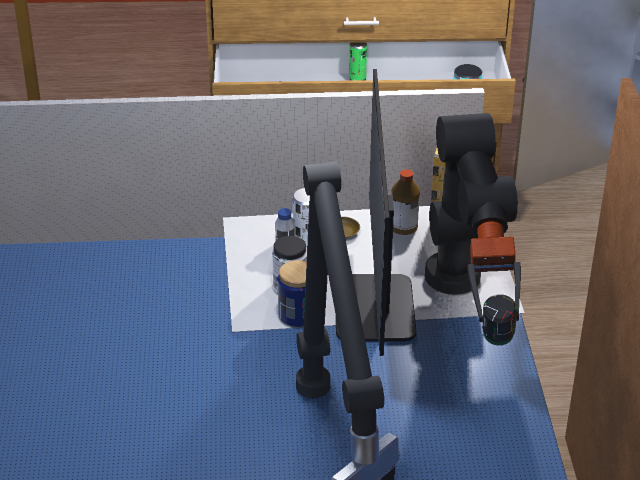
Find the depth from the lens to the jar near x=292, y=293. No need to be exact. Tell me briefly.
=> Somewhere near 2.8 m.
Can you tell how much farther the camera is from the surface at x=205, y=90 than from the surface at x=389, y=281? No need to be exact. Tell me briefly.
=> by 2.2 m
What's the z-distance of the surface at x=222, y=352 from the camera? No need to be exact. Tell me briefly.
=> 2.8 m from the camera.
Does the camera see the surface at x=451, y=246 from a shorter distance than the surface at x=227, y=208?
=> Yes
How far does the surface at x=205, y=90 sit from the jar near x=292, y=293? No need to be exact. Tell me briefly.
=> Approximately 2.4 m.
